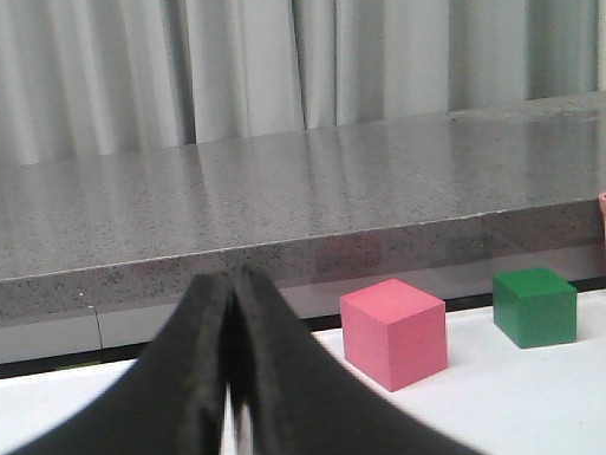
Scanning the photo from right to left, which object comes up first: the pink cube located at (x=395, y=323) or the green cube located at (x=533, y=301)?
the green cube

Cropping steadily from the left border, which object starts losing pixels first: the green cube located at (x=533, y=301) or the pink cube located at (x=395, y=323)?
the pink cube

